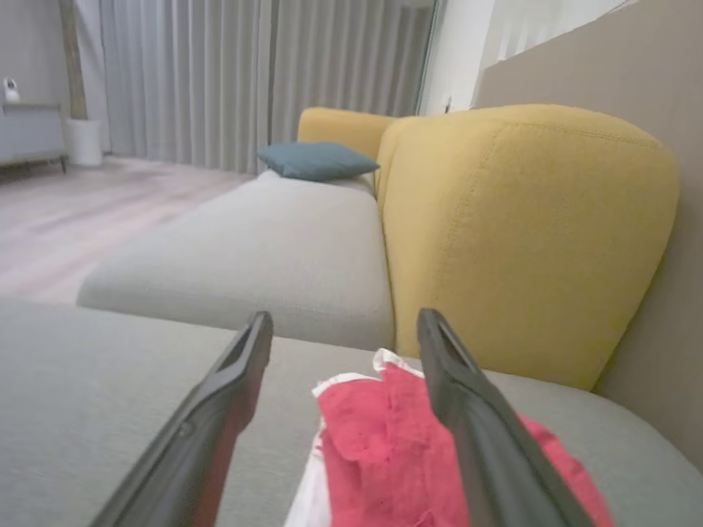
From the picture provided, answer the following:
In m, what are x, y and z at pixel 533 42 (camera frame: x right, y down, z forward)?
(0.727, -0.885, 1.513)

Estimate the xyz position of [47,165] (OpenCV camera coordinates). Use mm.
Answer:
(-2490, -805, 2881)

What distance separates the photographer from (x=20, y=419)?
25.6 centimetres

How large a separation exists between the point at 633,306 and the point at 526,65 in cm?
93.0

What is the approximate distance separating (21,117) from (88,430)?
9.891ft

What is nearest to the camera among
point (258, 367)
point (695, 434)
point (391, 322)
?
point (258, 367)

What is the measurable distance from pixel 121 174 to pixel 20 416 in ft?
10.519

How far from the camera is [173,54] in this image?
133.60 inches

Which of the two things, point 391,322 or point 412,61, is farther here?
point 412,61

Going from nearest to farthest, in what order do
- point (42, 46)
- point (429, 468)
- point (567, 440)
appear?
point (429, 468) → point (567, 440) → point (42, 46)

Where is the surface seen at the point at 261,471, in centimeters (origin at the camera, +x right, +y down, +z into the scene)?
(-6.5, 15.0, 24.7)

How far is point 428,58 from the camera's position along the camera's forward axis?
316.5 cm

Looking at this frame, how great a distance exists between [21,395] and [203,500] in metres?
0.341

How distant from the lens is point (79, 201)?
2.098 meters

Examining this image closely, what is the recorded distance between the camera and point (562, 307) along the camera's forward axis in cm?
49.6

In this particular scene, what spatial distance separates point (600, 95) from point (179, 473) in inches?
36.42

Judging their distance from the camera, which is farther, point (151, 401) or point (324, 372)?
point (324, 372)

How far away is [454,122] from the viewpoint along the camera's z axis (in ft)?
2.221

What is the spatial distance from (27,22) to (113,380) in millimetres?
3598

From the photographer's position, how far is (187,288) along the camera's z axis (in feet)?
1.941

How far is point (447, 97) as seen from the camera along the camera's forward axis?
2.212m

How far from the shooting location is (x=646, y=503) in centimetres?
28.6

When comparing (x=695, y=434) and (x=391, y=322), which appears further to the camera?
(x=391, y=322)
